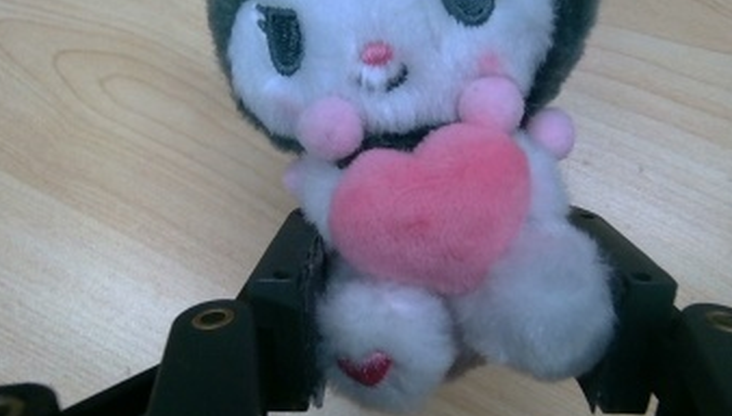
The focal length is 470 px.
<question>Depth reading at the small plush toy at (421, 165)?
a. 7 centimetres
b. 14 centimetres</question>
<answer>a. 7 centimetres</answer>
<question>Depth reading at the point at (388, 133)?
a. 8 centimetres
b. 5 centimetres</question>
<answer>a. 8 centimetres</answer>
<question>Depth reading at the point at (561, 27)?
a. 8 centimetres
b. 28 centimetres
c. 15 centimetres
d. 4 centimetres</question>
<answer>a. 8 centimetres</answer>
